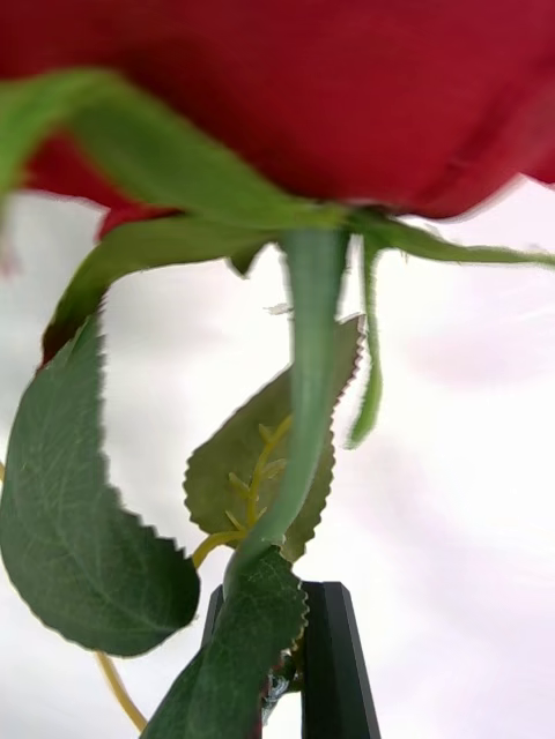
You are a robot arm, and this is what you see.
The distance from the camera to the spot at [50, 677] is 23 cm.
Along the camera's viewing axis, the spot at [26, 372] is 19 cm out.
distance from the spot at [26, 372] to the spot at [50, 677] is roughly 16 cm
